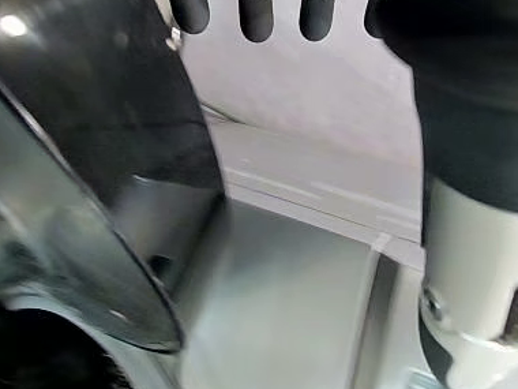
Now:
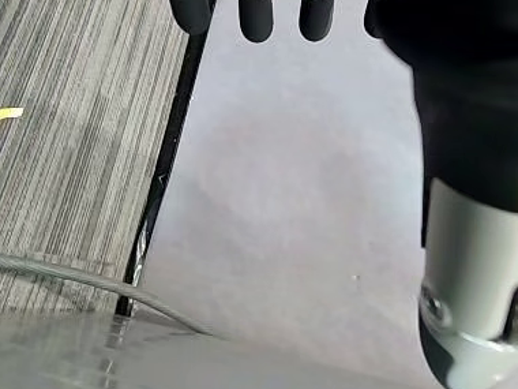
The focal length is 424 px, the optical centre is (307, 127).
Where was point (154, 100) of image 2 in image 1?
out of view
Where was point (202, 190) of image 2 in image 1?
out of view
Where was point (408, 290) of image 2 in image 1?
hidden
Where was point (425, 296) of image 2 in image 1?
on the gripper
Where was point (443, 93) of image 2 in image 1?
on the gripper
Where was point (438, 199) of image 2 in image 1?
on the gripper
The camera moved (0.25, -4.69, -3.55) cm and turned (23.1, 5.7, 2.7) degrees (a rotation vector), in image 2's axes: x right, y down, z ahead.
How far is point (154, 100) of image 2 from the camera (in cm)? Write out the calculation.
Match in image 1: out of view, so can't triangulate
Depth ~ 97.7 cm
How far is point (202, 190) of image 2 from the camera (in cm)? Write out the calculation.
Match in image 1: out of view, so can't triangulate
Depth ~ 93.8 cm
